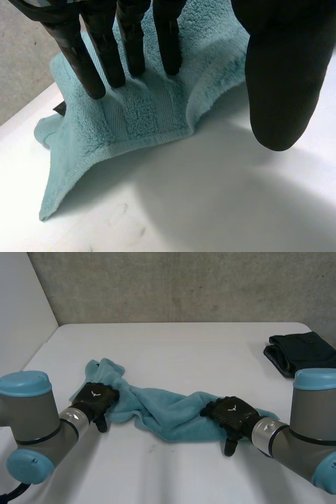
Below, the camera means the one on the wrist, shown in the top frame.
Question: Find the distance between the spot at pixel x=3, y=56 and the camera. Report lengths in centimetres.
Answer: 51.6 cm

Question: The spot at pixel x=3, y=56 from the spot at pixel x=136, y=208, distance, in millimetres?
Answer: 596 mm

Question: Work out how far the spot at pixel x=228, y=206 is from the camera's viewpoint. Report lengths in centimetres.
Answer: 10.8 cm

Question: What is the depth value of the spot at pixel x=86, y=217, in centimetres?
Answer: 15.2 cm

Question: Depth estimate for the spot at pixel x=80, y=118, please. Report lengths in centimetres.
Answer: 15.1 cm

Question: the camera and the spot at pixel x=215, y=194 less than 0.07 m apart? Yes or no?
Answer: no

